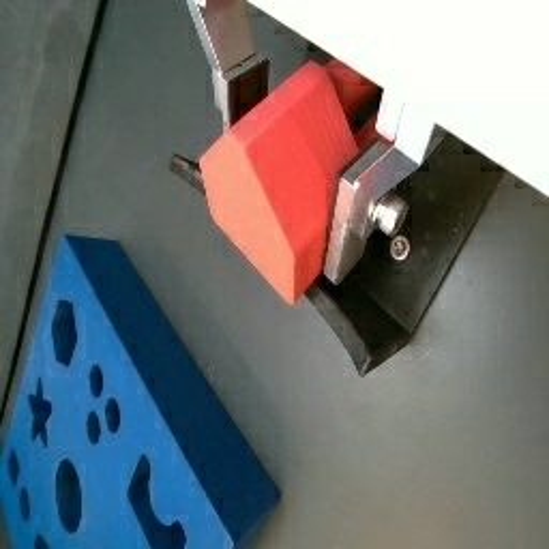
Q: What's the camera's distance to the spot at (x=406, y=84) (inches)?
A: 2.9 inches
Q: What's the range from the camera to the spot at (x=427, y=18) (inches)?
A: 2.5 inches
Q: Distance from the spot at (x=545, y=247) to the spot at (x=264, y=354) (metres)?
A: 0.155 metres
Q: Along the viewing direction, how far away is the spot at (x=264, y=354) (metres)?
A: 0.224 metres
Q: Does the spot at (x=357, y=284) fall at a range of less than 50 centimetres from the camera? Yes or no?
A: yes
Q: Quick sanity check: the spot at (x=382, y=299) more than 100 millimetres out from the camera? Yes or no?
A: yes
